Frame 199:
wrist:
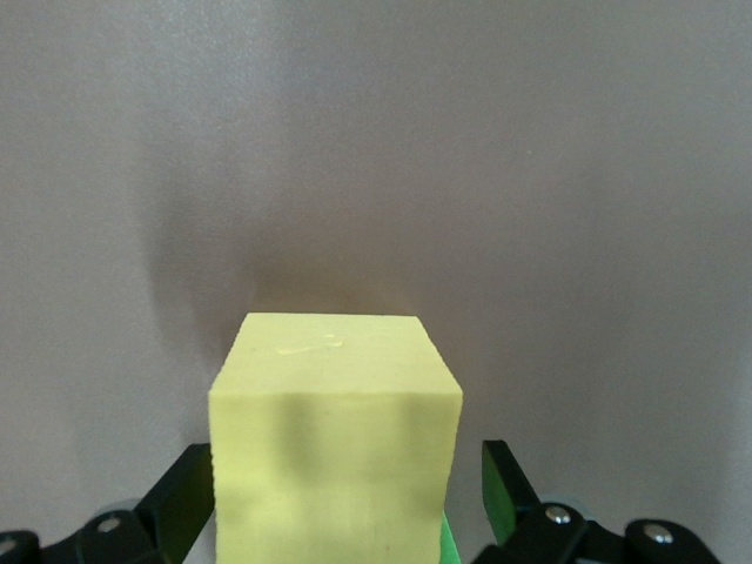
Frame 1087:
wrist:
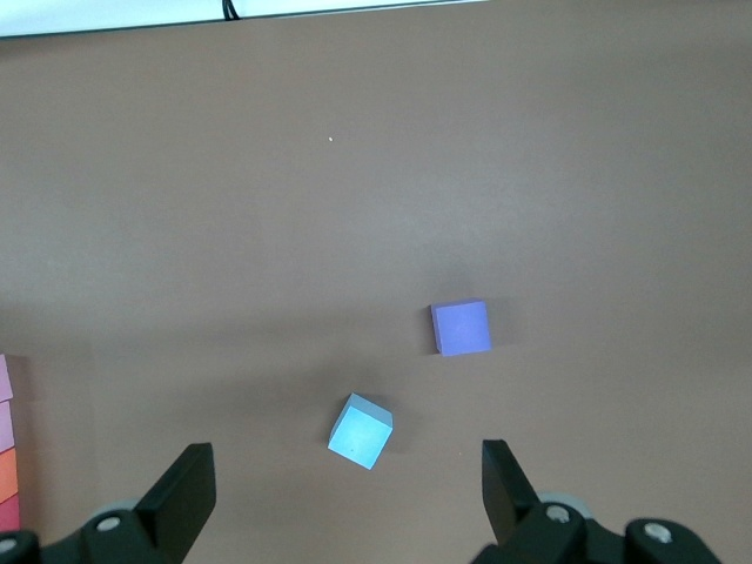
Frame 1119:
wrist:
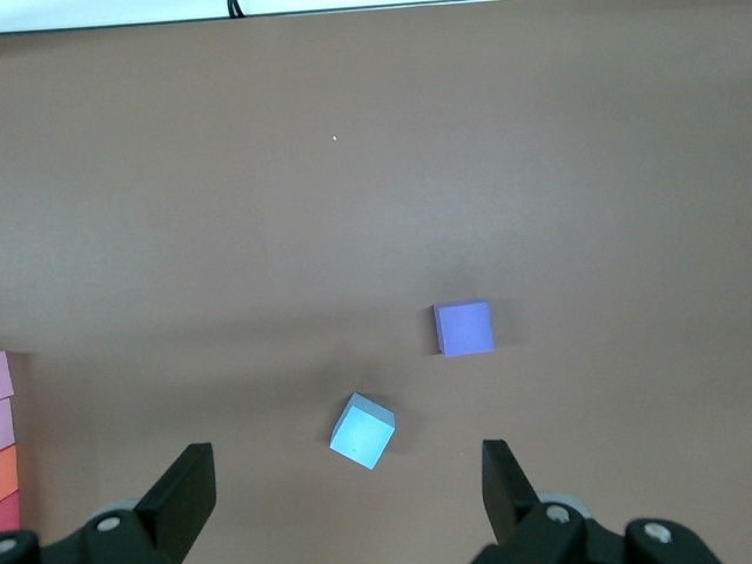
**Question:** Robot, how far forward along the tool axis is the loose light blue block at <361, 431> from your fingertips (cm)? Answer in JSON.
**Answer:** {"result_cm": 37.1}

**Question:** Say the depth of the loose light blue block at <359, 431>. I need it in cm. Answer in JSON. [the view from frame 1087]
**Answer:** {"result_cm": 55.2}

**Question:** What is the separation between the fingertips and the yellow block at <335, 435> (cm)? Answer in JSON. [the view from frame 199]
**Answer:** {"result_cm": 6.1}

